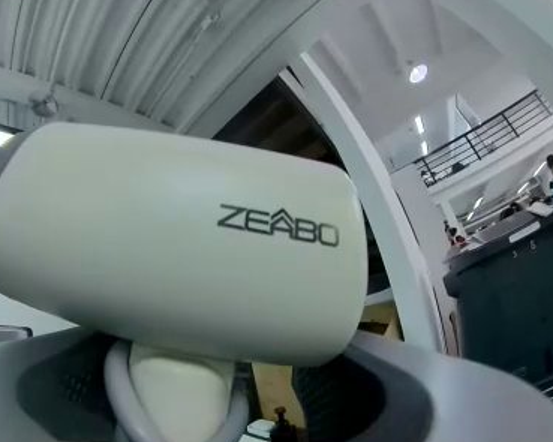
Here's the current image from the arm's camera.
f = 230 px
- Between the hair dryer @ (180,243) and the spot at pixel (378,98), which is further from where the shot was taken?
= spot at pixel (378,98)
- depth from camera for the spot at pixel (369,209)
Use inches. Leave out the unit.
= 36.3
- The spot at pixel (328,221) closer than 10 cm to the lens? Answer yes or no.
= Yes
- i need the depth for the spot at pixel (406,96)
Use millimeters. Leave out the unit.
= 4806
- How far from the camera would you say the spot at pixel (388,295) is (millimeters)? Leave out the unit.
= 1443
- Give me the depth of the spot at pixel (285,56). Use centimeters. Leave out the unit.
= 123.6
